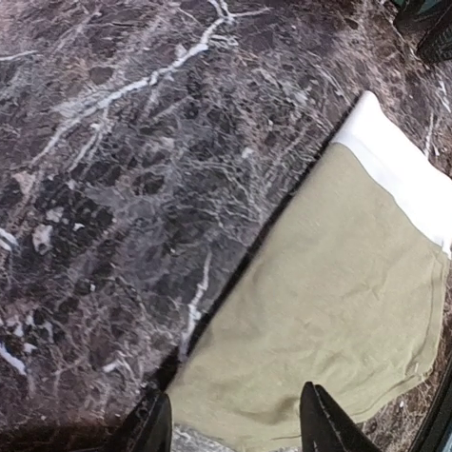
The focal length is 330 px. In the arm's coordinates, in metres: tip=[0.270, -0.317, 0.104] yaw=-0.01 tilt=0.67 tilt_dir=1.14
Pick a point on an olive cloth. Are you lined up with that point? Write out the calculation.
Olive cloth: pixel (335, 304)
Going straight down, the gripper lands at: (189, 355)
Error right in the image: about 0.101 m
Error up in the image: about 0.024 m
Image right, in the arm's axes = (cos(yaw), sin(yaw)) = (cos(-0.01), sin(-0.01)) = (1.000, -0.010)
Image up, in the arm's axes = (-sin(yaw), cos(yaw)) = (0.010, 1.000)
Move = error right * image right + error up * image up = 0.101 * (1.000, -0.010) + 0.024 * (0.010, 1.000) = (0.101, 0.023) m
Target = tip + move = (0.270, -0.317) + (0.101, 0.023) = (0.371, -0.294) m
Distance to move = sqrt(0.101^2 + 0.023^2) = 0.104 m
Lined up (within 0.02 m)? 0.104 >= 0.02, so no
